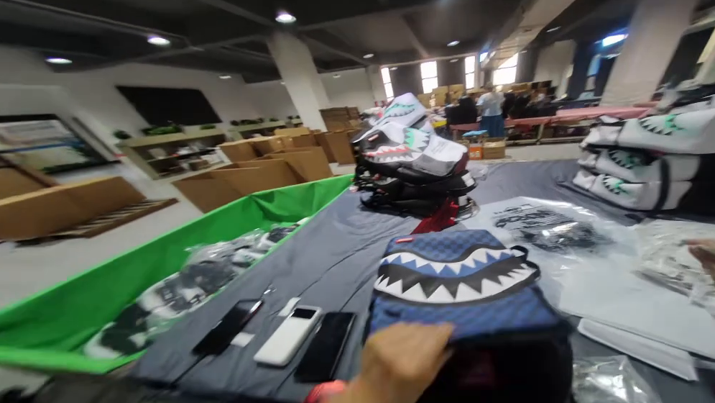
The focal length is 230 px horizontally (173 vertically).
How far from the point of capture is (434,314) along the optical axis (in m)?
0.326

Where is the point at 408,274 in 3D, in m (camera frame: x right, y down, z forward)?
(0.106, 0.204, 0.446)

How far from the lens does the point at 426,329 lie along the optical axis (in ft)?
0.703

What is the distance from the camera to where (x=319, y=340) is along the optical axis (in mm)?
503

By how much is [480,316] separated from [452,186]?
2.155 feet

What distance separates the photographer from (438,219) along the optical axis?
2.779 feet

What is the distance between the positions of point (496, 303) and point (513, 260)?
0.620 feet

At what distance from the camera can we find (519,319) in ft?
0.865

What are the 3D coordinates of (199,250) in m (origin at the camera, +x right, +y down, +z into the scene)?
(-1.038, 0.464, 1.859)

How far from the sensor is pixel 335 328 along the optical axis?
522mm

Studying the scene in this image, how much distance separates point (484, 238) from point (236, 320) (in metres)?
0.706

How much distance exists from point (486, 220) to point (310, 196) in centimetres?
196.8

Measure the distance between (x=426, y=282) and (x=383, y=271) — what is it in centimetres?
11.7

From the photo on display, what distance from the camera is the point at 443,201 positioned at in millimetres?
849

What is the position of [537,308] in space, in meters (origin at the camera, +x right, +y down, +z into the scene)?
(0.287, 0.231, 0.284)

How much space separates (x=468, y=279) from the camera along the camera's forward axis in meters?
0.401

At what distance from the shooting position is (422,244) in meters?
0.533

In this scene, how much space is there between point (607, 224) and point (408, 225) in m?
0.742
